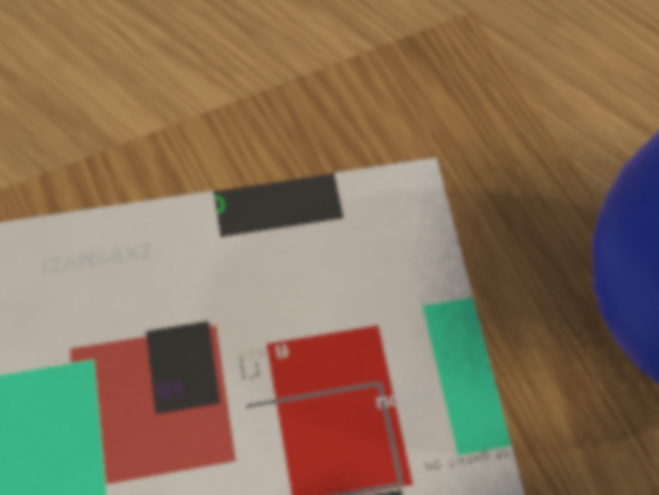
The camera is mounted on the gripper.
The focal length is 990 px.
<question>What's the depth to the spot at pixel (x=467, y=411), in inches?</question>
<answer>Roughly 8.8 inches from the viewpoint.</answer>
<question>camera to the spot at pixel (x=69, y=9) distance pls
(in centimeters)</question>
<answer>28.9 centimeters from the camera.</answer>
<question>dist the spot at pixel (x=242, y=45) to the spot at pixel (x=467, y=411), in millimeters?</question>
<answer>Best guess: 122 millimeters.</answer>
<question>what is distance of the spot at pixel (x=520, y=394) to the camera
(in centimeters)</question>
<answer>Roughly 22.7 centimeters from the viewpoint.</answer>
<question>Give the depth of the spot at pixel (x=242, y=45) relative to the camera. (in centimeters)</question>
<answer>Depth: 28.2 centimeters.</answer>
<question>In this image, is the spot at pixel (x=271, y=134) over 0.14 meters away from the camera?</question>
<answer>yes</answer>
